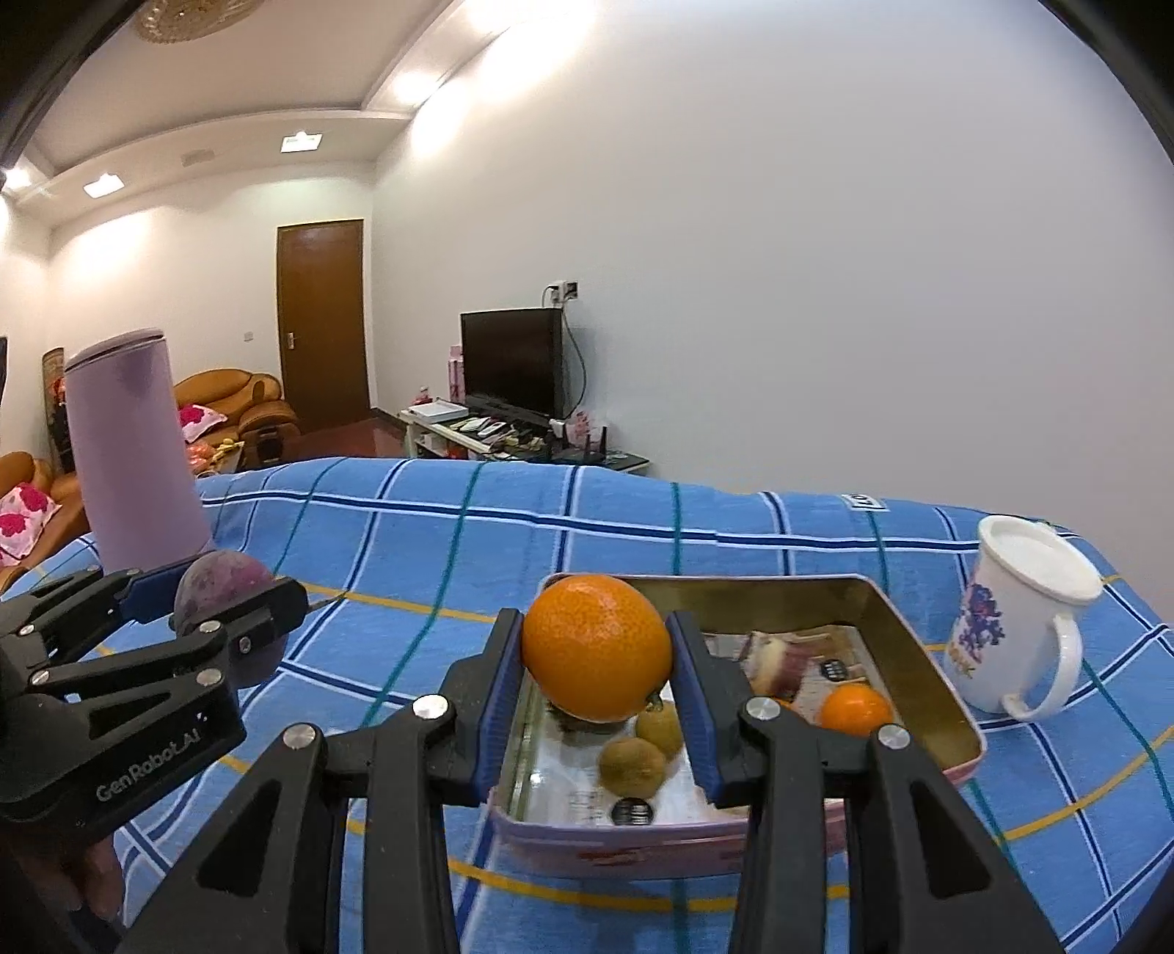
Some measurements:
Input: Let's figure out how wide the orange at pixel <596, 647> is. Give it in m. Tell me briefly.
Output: Best guess: 0.03 meters.
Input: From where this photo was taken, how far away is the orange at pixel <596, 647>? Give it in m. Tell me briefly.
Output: Approximately 0.10 meters.
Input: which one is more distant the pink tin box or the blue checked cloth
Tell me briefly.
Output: the blue checked cloth
